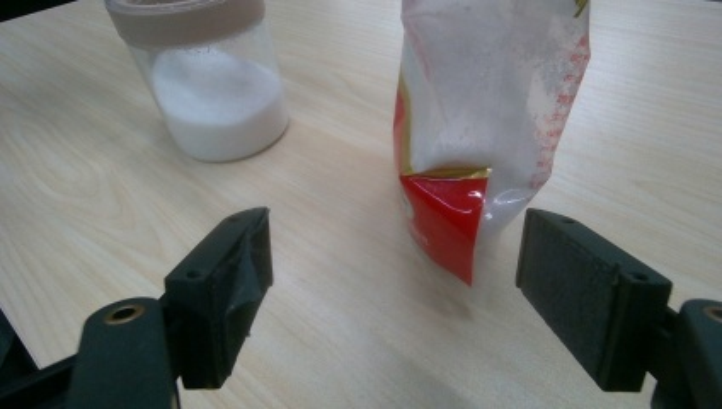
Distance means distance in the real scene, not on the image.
| the spot at [300, 263] to the spot at [486, 385] straight line | 0.096 metres. |
| jar pixel | [208, 84] |
| the spot at [624, 326] to the pouch near [486, 109] straight line | 0.065 metres. |
